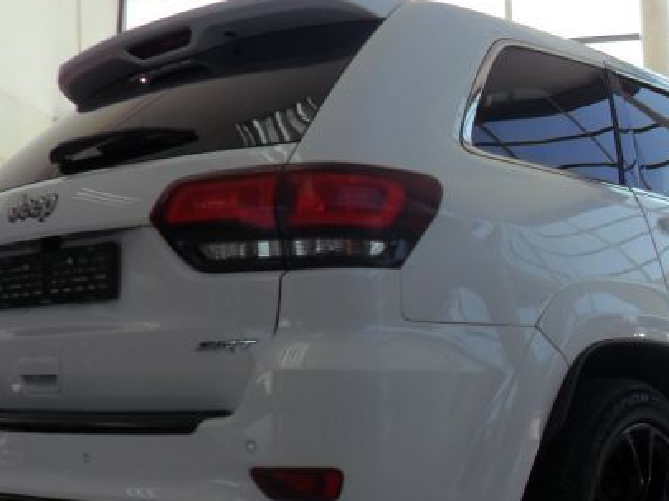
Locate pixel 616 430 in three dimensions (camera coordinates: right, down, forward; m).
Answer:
(0.58, 0.37, 2.08)

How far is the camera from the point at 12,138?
14.2 m

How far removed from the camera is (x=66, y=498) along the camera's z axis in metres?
1.95

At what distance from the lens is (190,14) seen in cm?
231

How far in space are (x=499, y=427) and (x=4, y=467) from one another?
38.7 inches

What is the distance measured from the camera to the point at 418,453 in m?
1.74

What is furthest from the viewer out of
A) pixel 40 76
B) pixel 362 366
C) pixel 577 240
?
pixel 40 76

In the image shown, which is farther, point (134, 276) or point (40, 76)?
point (40, 76)

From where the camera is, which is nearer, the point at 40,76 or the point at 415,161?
the point at 415,161

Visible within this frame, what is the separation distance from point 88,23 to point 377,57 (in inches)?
578

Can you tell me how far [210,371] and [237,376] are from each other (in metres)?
0.06

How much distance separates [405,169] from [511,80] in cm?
53

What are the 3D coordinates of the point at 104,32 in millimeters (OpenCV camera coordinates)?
(-3368, -3204, 16205)

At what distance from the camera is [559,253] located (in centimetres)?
204

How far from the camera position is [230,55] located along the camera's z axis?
7.40ft

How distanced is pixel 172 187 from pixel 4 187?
26.3 inches

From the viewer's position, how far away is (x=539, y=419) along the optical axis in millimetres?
1907

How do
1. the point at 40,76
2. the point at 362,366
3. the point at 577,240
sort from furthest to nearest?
the point at 40,76 → the point at 577,240 → the point at 362,366

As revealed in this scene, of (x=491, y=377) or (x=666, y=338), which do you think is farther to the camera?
(x=666, y=338)

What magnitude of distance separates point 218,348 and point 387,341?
31cm

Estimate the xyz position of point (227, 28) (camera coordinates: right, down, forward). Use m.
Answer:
(-0.22, -0.46, 2.25)

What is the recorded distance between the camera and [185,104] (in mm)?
2209

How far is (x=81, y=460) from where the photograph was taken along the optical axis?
1946 millimetres
